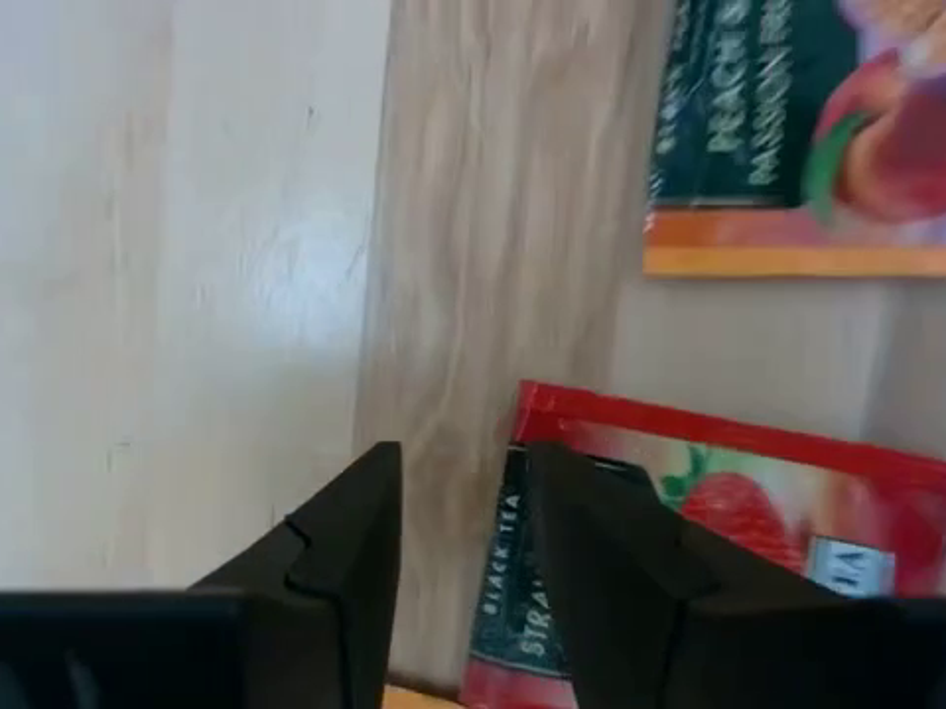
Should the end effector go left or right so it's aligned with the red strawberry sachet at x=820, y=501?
right
